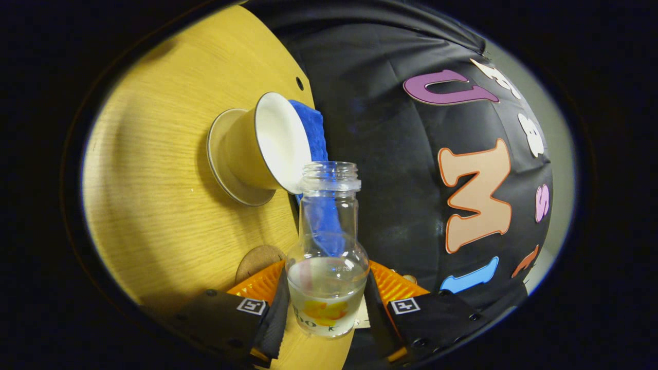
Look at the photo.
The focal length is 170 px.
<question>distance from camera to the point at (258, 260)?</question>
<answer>Around 6.6 inches</answer>
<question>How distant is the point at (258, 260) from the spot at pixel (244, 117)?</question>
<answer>Around 6.9 inches</answer>
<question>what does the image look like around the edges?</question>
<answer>Black, heavy fisheye vignette</answer>
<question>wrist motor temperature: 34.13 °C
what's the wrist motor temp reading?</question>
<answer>The wrist motor is at 34.13 °C.</answer>
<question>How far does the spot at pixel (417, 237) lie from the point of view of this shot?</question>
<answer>Around 16.6 inches</answer>
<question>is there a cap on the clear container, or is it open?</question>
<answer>Open, no cap</answer>
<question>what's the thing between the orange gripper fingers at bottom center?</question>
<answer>Clear bottle</answer>
